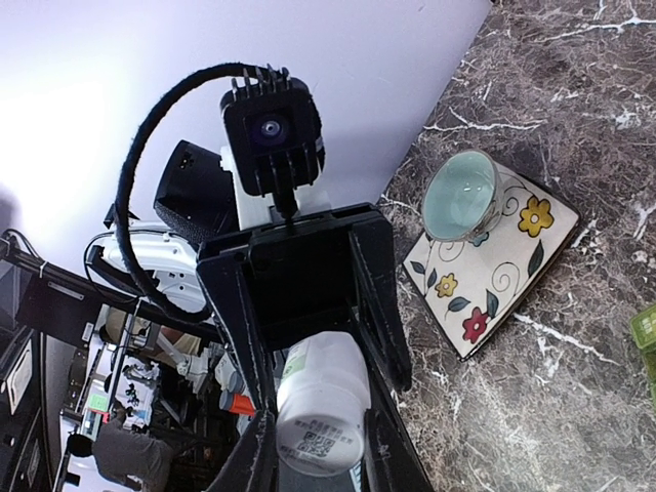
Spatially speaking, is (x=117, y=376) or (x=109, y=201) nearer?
(x=109, y=201)

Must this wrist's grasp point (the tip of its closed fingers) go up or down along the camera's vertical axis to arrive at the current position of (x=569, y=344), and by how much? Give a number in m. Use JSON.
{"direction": "down", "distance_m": 0.041}

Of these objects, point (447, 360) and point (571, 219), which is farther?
point (447, 360)

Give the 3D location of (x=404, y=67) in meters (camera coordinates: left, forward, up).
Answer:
(-0.172, 0.628, 0.360)

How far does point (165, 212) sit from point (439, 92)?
0.64 metres

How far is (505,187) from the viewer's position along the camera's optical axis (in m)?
0.39

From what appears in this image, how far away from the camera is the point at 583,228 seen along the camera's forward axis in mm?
291

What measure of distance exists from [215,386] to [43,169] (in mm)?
1060

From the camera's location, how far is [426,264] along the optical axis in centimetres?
48.3

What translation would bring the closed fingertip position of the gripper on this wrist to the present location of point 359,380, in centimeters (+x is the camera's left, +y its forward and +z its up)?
(-1.2, 0.6, 1.2)

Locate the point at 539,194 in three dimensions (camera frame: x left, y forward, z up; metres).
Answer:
(-0.248, 0.338, 0.059)

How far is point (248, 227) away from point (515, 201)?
1.095 ft

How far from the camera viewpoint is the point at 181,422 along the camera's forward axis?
310.7cm

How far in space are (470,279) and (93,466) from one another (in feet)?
11.45

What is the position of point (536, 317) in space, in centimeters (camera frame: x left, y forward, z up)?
(-22.6, 31.1, -7.3)

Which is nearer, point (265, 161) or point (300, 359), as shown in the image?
point (300, 359)

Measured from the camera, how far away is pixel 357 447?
0.269ft

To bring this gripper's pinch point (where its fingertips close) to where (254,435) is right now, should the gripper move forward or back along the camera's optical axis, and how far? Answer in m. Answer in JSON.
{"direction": "back", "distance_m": 0.018}

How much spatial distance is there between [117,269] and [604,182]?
1.879 feet

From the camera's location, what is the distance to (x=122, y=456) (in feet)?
6.85

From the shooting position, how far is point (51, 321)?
2.421ft

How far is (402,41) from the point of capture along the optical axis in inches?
23.82

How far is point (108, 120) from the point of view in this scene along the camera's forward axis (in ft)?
1.84

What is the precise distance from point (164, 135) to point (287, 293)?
1.806 feet

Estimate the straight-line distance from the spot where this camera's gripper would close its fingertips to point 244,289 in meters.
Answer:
0.07

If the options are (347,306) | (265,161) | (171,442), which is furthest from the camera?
(171,442)

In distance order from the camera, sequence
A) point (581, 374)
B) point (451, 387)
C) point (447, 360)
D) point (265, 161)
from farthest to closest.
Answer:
point (447, 360), point (451, 387), point (581, 374), point (265, 161)
